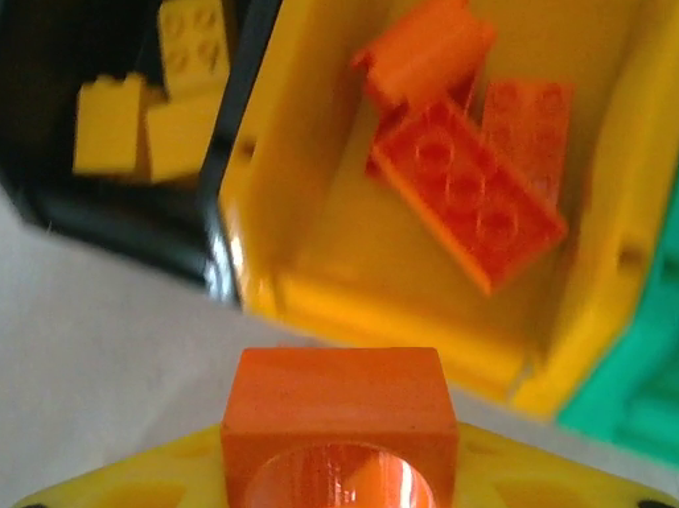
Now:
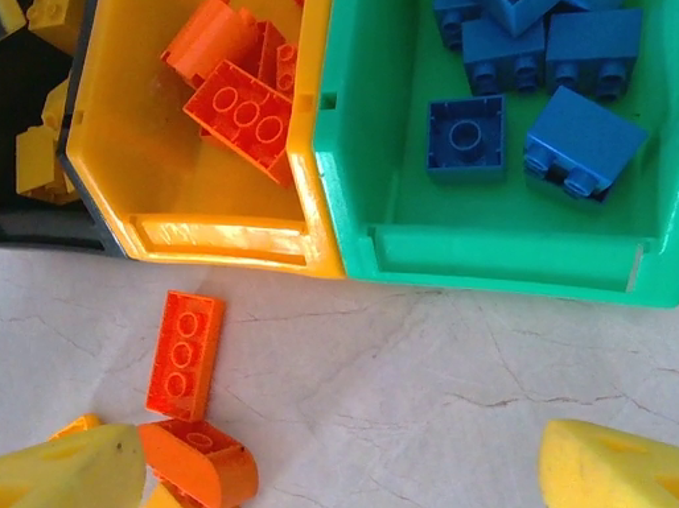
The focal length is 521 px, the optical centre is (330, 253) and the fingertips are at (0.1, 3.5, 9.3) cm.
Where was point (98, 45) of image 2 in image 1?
[286, 44]
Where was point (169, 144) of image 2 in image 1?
[318, 170]
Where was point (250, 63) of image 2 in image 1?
[463, 96]
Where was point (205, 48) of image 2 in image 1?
[424, 68]
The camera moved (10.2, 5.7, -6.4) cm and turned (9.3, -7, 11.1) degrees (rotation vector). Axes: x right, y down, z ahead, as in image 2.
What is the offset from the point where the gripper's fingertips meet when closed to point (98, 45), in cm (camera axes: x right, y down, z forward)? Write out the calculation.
Same point in image 1: (286, 44)
Lens distortion: small
With the camera's turn undone = (286, 44) rotated by (-9.3, 7, -11.1) degrees = (321, 143)
Disparity in x = 321 - 98 = 223 px
Pixels from centre = 321 - 330 = -9 px
Depth = (focal length * move right - pixels from centre * move ahead) / disparity = (521 * 10.2 - (-9) * (-6.4)) / 223 = (5314.2 - 57.6) / 223 = 5256.6 / 223 = 23.6 cm
Right of the camera ~ -10.6 cm
Down from the camera ~ -9.5 cm
Offset = (right, down, depth) - fingertips = (-10.6, -9.5, 23.6) - (0.1, 3.5, 9.3) = (-10.7, -13.0, 14.3) cm
Would the fingertips close on that exact spot? no
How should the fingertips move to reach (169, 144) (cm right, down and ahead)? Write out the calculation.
Same point in image 1: (318, 170)
Lens distortion: small
With the camera's turn undone = (318, 170) rotated by (-9.3, 7, -11.1) degrees = (374, 252)
Disparity in x = 374 - 169 = 205 px
Pixels from centre = 374 - 330 = 44 px
Depth = (focal length * move right - pixels from centre * move ahead) / disparity = (521 * 10.2 - 44 * (-6.4)) / 205 = (5314.2 - (-281.6)) / 205 = 5595.8 / 205 = 27.3 cm
Right of the camera = (x - centre x) * depth / focal length = (169 - 330) * 27.3 / 521 = -8.4 cm
Down from the camera = (y - centre y) * depth / focal length = (144 - 253) * 27.3 / 521 = -5.7 cm
Offset = (right, down, depth) - fingertips = (-8.4, -5.7, 27.3) - (0.1, 3.5, 9.3) = (-8.5, -9.2, 18.0) cm
Would the fingertips close on that exact spot? no
